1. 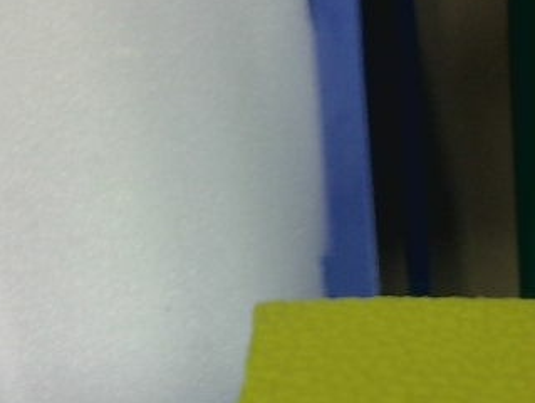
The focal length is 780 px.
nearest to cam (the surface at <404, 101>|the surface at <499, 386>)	surface at <499, 386>
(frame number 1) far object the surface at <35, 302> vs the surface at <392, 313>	surface at <35, 302>
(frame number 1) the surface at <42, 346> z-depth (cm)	33.0
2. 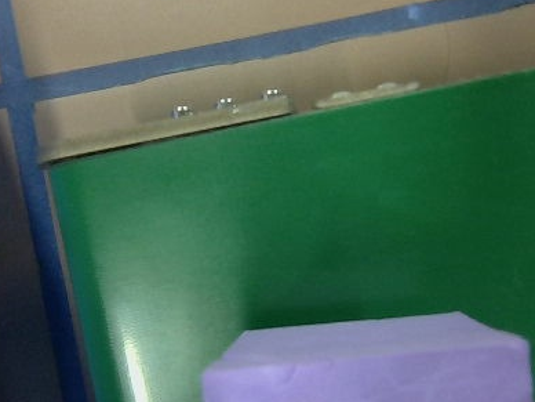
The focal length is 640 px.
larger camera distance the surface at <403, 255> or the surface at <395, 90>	surface at <395, 90>
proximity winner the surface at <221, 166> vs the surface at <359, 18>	surface at <221, 166>
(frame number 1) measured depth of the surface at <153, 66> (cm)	30.8
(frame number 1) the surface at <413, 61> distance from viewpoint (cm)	32.1
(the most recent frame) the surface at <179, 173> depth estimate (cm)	19.2
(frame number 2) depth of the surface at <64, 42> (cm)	27.0
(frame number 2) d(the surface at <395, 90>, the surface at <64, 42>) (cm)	13.5
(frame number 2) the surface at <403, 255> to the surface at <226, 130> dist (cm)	6.4
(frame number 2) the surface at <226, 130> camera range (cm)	19.1
